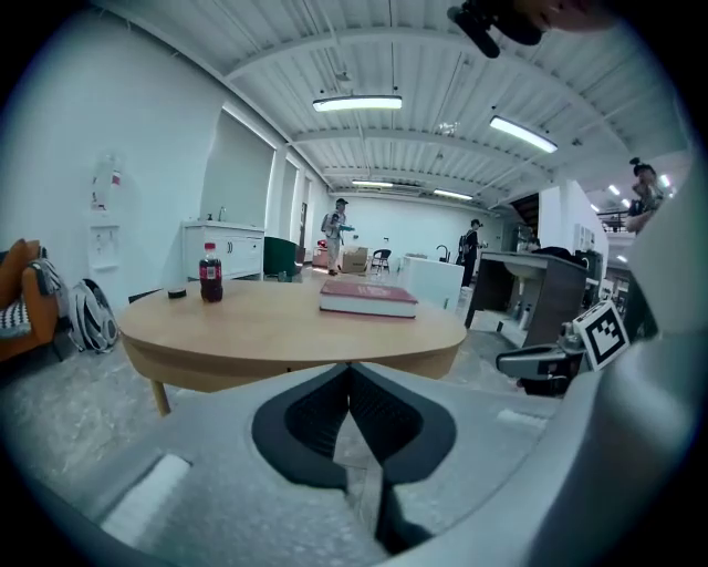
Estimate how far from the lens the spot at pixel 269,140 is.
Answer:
245.2 cm or so.
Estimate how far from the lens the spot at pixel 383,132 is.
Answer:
244.7 cm or so.
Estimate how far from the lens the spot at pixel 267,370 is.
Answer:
23.6 cm or so.
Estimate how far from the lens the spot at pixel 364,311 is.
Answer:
45.4 cm or so.
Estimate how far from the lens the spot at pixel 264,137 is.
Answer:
233.7 cm or so.
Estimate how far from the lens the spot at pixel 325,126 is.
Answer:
253.7 cm or so.
